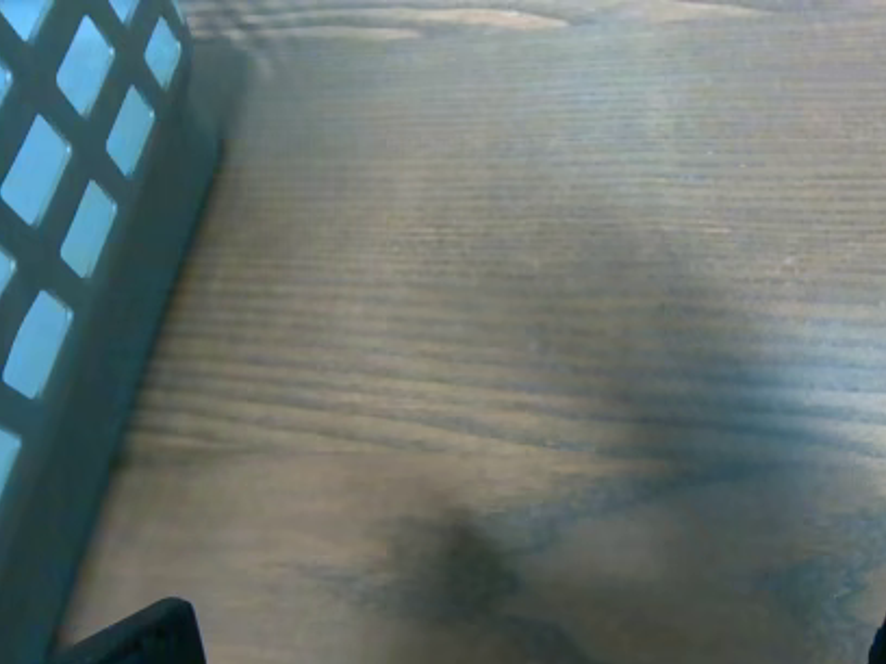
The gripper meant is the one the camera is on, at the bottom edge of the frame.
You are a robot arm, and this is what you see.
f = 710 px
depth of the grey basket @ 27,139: 16.3 cm
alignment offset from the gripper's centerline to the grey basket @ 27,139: 11.7 cm left, then 5.3 cm up
